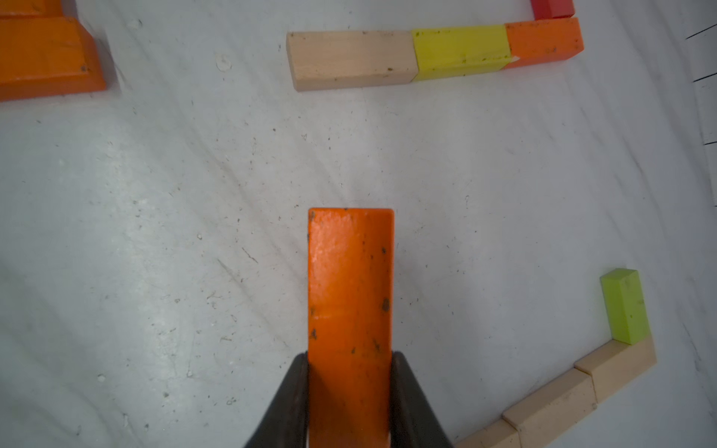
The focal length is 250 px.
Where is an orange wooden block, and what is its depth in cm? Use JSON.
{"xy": [349, 234], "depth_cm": 7.9}
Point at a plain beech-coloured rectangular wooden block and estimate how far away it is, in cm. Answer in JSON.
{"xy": [558, 405], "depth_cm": 20.9}
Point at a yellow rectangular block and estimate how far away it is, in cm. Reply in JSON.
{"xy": [469, 50], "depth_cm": 19.2}
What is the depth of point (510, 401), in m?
0.212
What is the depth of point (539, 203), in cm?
22.7
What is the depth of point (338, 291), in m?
0.079
